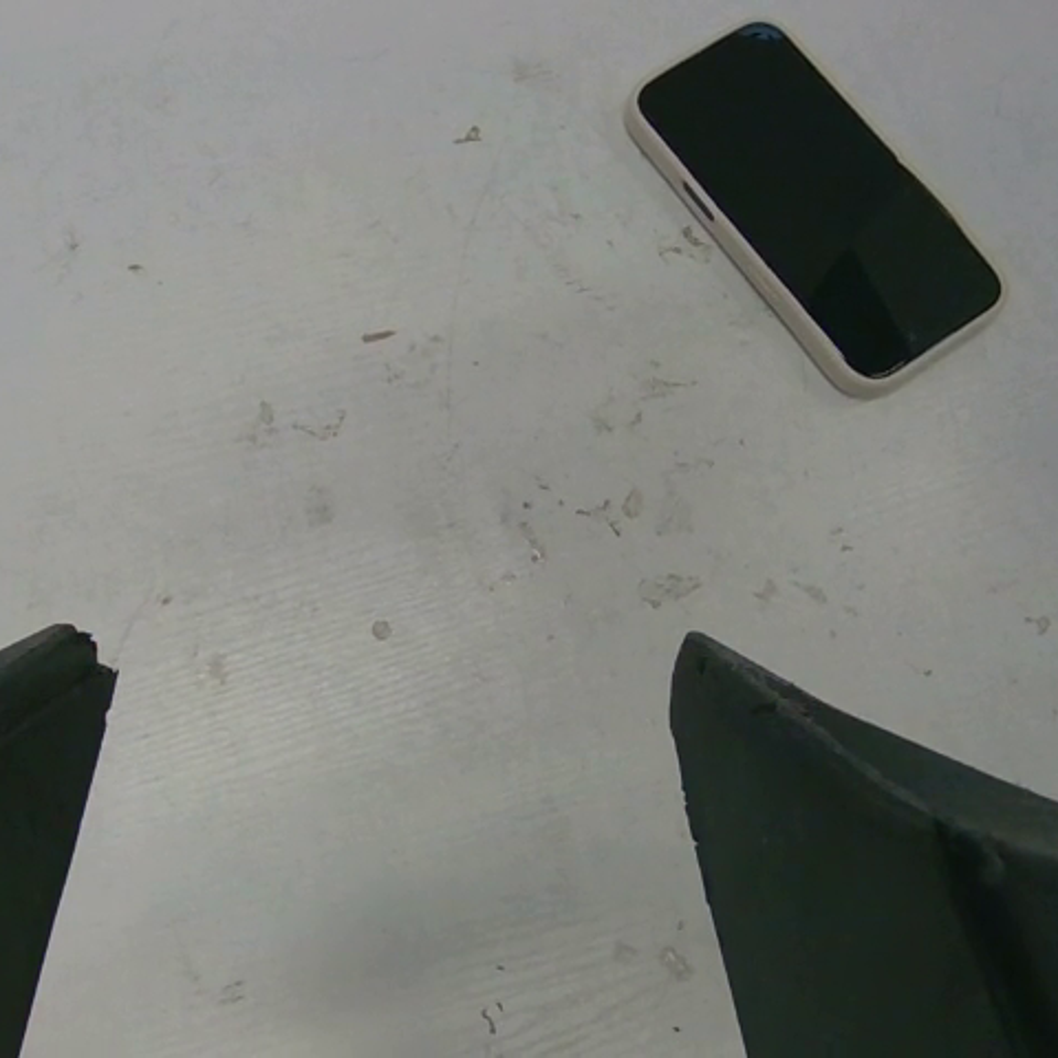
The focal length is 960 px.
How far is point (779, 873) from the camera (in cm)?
10.2
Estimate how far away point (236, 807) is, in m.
0.319
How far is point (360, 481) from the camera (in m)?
0.344
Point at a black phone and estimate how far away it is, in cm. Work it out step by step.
Pixel: (823, 214)
Edge pixels: (694, 56), (936, 353)
Size in the image = sqrt((936 - 694)^2 + (353 - 56)^2) = 383 px
True size ≈ 14.7 cm
Depth = focal length * true size / size in the image = 960 * 14.7 / 383 = 36.8 cm
